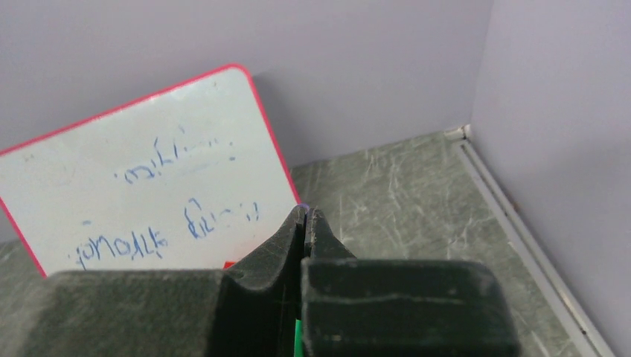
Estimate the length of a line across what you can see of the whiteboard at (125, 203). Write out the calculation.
Physical size ≈ 41.6 cm
Endpoints: (24, 242), (277, 146)
Apparent size = √((277 - 24)² + (242 - 146)²) = 271 px
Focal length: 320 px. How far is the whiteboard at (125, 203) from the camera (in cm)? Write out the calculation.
Distance = focal length × physical size / apparent size = 320 × 41.6 / 271 = 49.1 cm
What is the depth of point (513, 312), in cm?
43.4
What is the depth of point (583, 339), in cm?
40.3
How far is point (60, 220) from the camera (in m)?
0.488
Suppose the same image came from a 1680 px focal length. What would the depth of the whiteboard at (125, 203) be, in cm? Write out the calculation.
Distance = focal length × physical size / apparent size = 1680 × 41.6 / 271 = 257.9 cm
